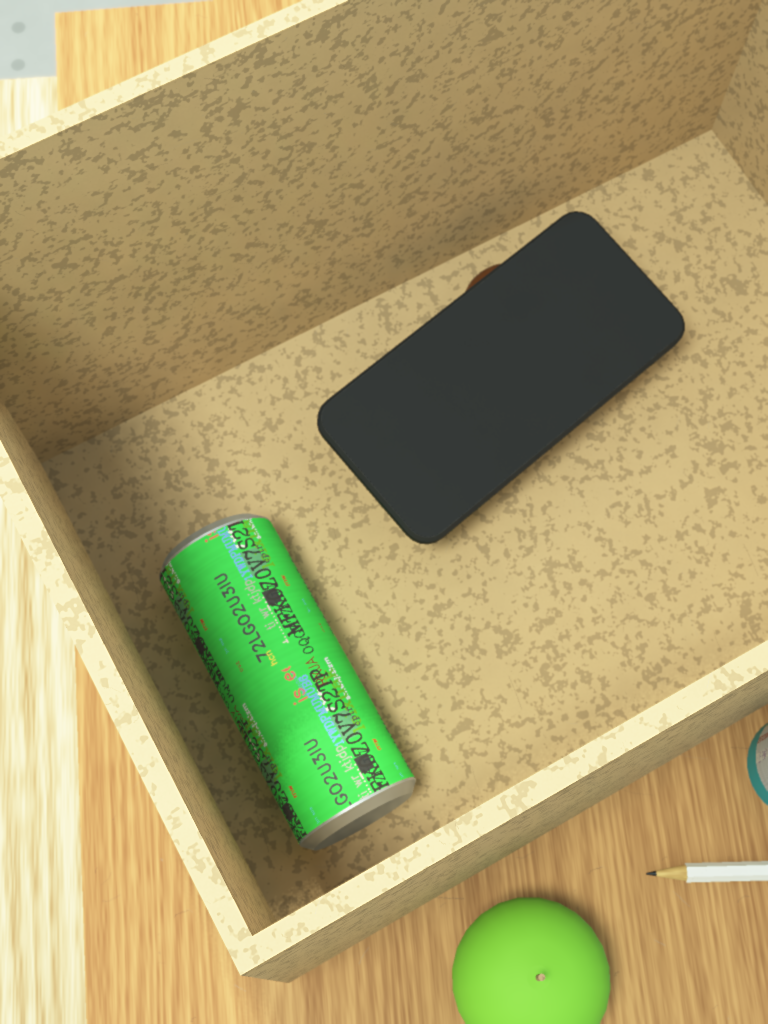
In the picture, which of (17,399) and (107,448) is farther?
(107,448)

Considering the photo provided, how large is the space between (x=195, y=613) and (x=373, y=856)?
125mm

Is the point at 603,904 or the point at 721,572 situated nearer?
the point at 603,904

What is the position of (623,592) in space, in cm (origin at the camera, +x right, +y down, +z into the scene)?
(10.6, 3.6, 62.2)

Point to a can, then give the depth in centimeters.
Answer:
(285, 680), 55.4 centimeters

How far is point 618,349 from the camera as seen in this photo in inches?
24.06

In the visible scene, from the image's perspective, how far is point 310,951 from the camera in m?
0.439

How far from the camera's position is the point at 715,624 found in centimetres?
61.7

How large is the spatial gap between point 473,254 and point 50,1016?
38.8 centimetres

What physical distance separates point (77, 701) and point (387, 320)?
0.226 m

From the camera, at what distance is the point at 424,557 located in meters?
0.626

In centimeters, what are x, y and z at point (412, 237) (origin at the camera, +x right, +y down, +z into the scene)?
(1.3, -12.4, 63.4)

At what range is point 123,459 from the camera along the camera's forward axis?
64.1 cm

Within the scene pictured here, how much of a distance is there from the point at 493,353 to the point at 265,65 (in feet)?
0.594

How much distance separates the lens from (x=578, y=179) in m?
0.671

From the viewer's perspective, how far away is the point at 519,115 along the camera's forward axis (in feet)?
1.927

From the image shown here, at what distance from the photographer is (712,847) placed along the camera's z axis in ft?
1.933

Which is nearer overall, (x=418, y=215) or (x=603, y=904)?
(x=603, y=904)
